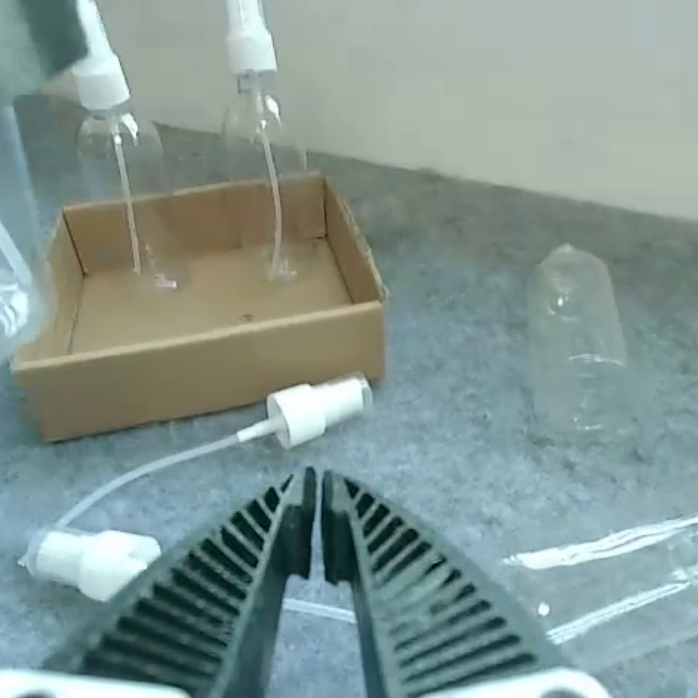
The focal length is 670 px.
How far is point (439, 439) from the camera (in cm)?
27.7
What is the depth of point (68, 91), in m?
0.644
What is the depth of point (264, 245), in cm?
37.4
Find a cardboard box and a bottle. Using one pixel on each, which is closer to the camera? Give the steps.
Cardboard box: pixel (126, 356), depth ≈ 26.7 cm
Bottle: pixel (119, 147), depth ≈ 32.4 cm
Compare the depths: 26.7 < 32.4
Closer: cardboard box
